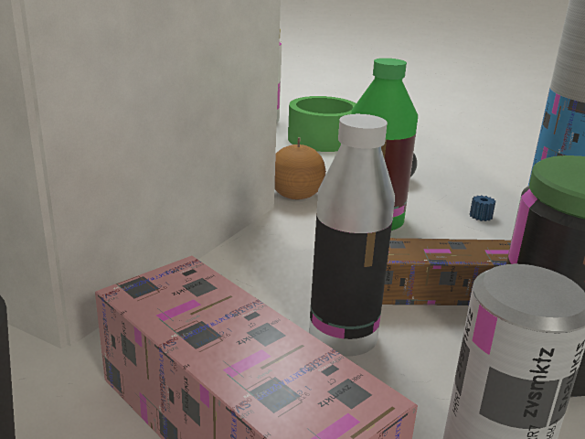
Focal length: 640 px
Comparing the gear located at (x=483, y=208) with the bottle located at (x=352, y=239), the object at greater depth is the gear.
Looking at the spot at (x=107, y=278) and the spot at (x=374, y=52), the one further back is the spot at (x=374, y=52).
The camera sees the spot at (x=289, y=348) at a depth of 346mm.
